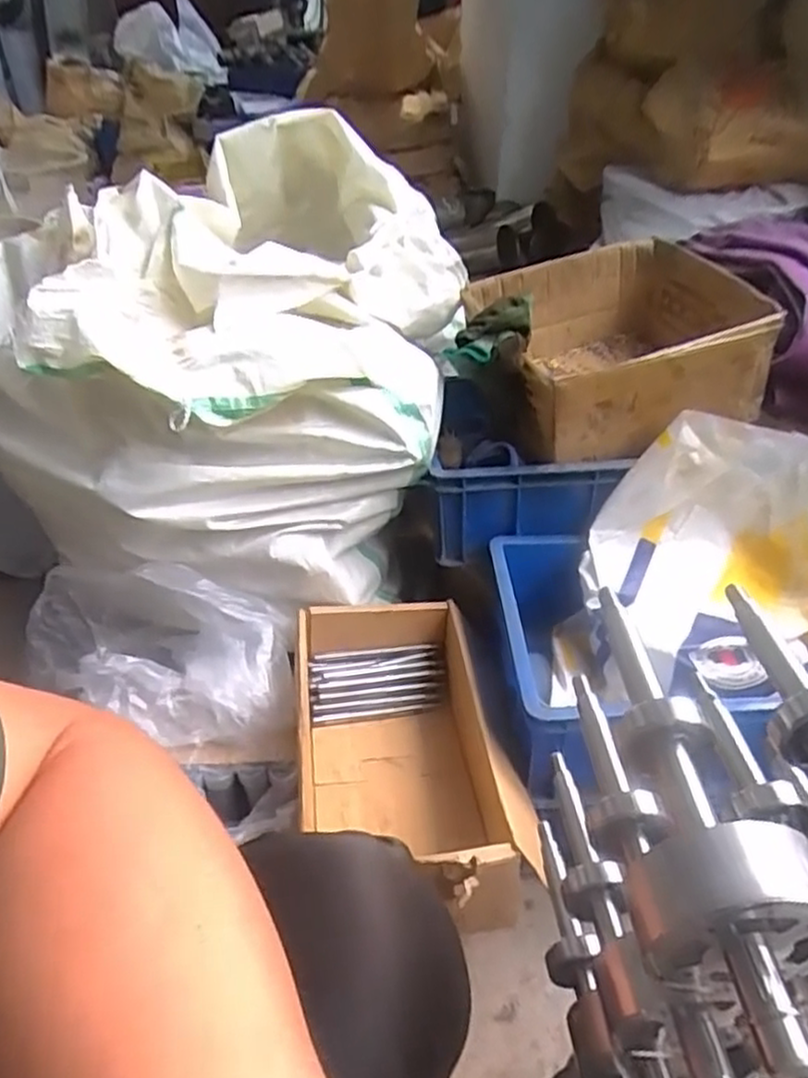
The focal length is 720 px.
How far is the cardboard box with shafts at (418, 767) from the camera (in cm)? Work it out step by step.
Edges: (457, 609), (460, 930)
Real size: about 34.8 cm
Size in the image = sqrt((460 - 457)^2 + (930 - 609)^2) = 321 px
Depth = focal length * real size / size in the image = 720 * 34.8 / 321 = 78.1 cm
